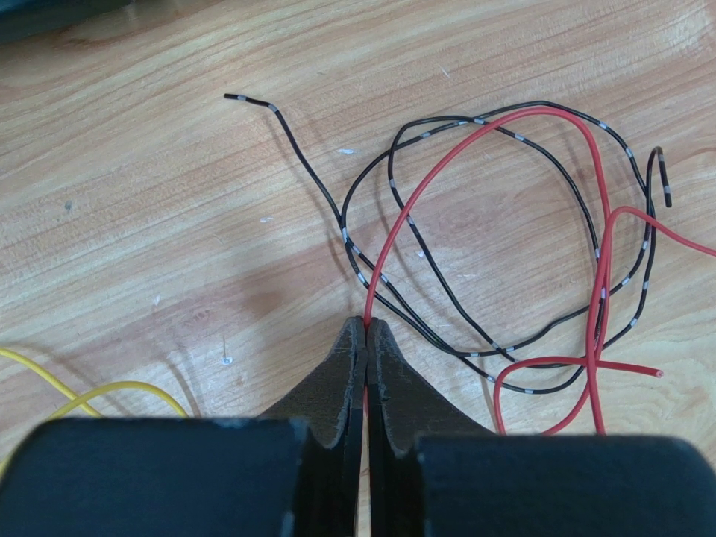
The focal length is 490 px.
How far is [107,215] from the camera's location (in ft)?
0.475

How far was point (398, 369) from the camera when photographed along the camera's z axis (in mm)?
101

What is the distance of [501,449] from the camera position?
0.103 feet

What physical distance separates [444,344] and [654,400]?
3.18 inches

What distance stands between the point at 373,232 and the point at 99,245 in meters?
0.082

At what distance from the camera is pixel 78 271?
14.4 cm

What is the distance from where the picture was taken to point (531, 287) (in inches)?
6.36

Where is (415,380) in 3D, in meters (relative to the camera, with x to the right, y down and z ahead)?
(0.012, 0.022, 0.096)

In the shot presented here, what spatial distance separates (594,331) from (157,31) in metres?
0.170

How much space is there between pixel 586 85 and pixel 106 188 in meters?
0.159

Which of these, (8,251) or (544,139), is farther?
(544,139)

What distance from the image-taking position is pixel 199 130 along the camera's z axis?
14.8 cm

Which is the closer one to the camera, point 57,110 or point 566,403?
point 57,110

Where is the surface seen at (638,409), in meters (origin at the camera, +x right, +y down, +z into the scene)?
(0.099, 0.050, 0.167)

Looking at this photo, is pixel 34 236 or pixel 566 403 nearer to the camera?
pixel 34 236

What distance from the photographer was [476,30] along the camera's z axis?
15.8 centimetres

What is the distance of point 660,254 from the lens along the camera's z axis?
167 mm

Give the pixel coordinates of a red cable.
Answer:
(608, 231)
